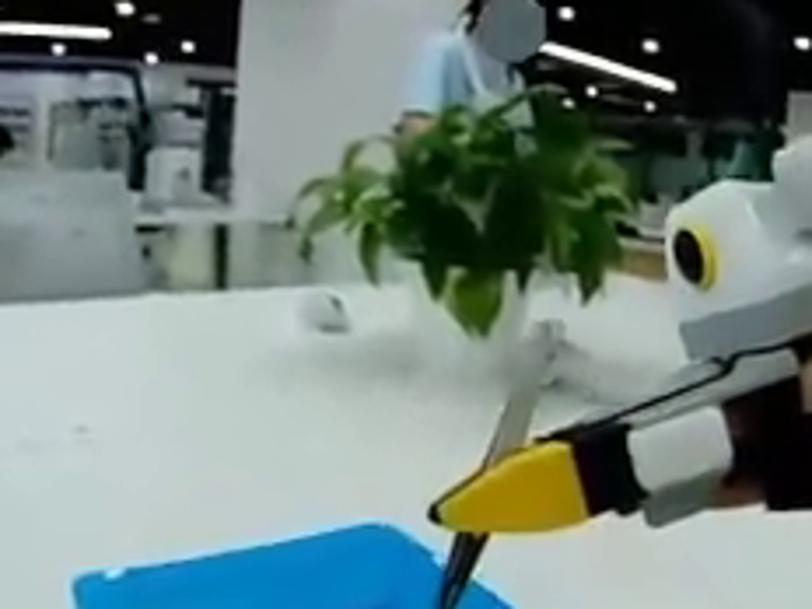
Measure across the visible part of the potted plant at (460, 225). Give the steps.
Physical size: about 32.4 cm
Endpoints: (363, 259), (624, 168)
Size in the image = sqrt((624 - 363)^2 + (259 - 168)^2) = 276 px
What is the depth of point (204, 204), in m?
3.454
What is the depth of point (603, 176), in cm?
77.8
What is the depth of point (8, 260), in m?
1.660
